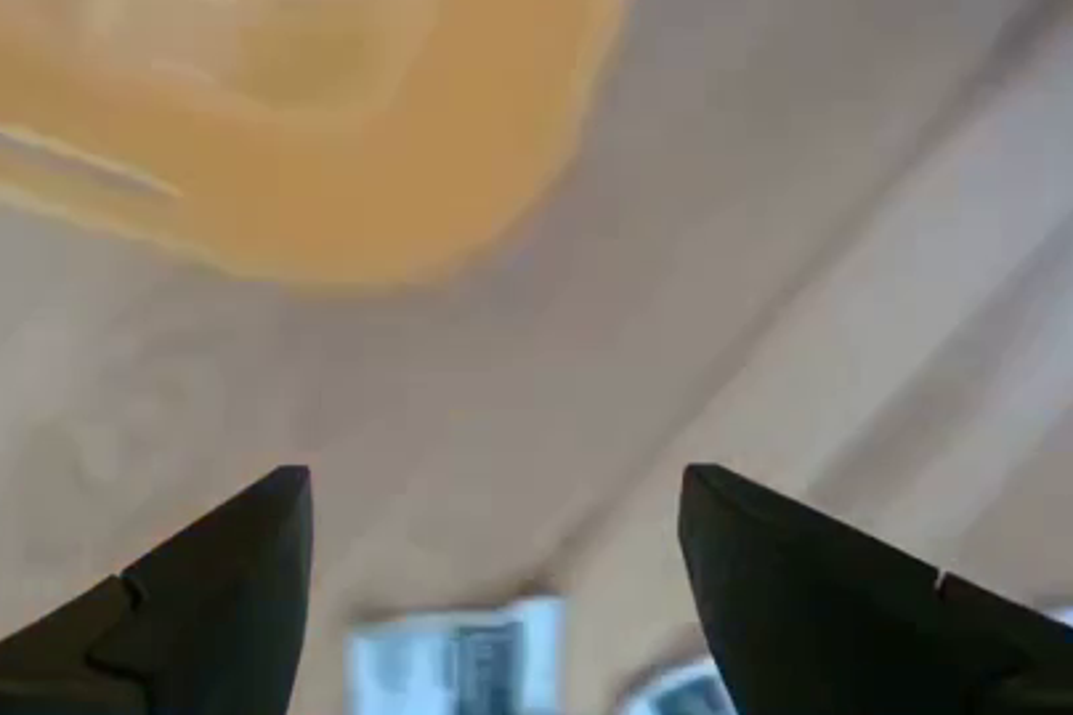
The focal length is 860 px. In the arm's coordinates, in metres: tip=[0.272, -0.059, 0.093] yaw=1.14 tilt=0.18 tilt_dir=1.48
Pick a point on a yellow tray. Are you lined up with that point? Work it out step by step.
Yellow tray: at (250, 65)
Where the gripper would land: (389, 312)
Error right in the picture ~ -0.028 m
Error up in the picture ~ 0.054 m
Picture right, in the arm's axes = (cos(yaw), sin(yaw)) = (cos(1.14), sin(1.14)) = (0.418, 0.909)
Picture up, in the arm's axes = (-sin(yaw), cos(yaw)) = (-0.909, 0.418)
Move = error right * picture right + error up * picture up = -0.028 * (0.418, 0.909) + 0.054 * (-0.909, 0.418) = (-0.061, -0.003) m
Goal = tip + move = (0.272, -0.059) + (-0.061, -0.003) = (0.211, -0.062) m
Distance to move = sqrt((-0.061)**2 + (-0.003)**2) = 0.061 m
Lined up (within 0.02 m)? 0.061 >= 0.02, so no
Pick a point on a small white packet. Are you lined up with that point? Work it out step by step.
Small white packet: at (450, 671)
Where the gripper would land: (389, 312)
Error right in the picture ~ 0.016 m
Error up in the picture ~ -0.099 m
Picture right, in the arm's axes = (cos(yaw), sin(yaw)) = (cos(1.14), sin(1.14)) = (0.418, 0.909)
Picture up, in the arm's axes = (-sin(yaw), cos(yaw)) = (-0.909, 0.418)
Move = error right * picture right + error up * picture up = 0.016 * (0.418, 0.909) + (-0.099) * (-0.909, 0.418) = (0.097, -0.027) m
Goal = tip + move = (0.272, -0.059) + (0.097, -0.027) = (0.369, -0.086) m
Distance to move = sqrt(0.097**2 + (-0.027)**2) = 0.101 m
Lined up (within 0.02 m)? 0.101 >= 0.02, so no
